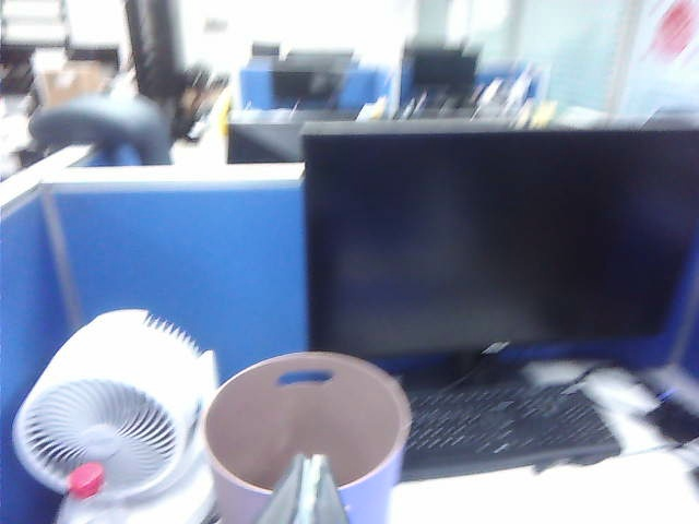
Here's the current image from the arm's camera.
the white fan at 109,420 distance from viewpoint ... 23.5 inches
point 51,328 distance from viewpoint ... 29.0 inches
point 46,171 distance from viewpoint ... 29.6 inches
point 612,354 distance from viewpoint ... 41.4 inches
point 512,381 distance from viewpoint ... 36.8 inches
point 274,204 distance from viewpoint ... 30.9 inches
